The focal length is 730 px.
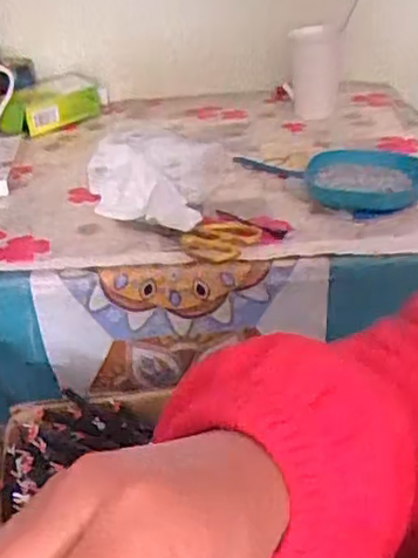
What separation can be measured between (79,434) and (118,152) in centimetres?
37.9

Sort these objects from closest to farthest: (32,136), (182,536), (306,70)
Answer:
1. (182,536)
2. (32,136)
3. (306,70)

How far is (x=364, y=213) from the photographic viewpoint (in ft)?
2.85

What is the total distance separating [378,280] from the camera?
77.3 cm

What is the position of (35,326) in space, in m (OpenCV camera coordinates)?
(-0.193, 0.054, 0.808)

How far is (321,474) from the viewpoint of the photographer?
25.8cm

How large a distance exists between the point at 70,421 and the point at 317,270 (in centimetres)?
30.5

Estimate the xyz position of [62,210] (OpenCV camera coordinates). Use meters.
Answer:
(-0.183, -0.083, 0.928)

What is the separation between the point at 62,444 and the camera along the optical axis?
0.64 metres

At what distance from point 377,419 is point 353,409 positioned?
10 millimetres

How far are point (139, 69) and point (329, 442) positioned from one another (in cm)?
131.4

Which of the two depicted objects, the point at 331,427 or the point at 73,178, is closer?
the point at 331,427

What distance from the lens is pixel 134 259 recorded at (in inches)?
31.81

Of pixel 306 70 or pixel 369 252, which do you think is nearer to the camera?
pixel 369 252

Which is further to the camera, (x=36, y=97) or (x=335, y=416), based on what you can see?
(x=36, y=97)

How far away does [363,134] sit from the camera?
3.609ft

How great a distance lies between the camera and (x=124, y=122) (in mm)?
1176

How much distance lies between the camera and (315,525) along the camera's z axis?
259 mm

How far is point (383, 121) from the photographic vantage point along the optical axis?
115.0 cm

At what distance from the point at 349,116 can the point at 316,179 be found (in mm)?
283

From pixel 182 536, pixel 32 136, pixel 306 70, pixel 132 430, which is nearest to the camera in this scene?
pixel 182 536

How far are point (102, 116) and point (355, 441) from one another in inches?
38.68

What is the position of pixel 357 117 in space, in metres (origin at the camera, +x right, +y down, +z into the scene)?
(0.223, -0.237, 1.156)
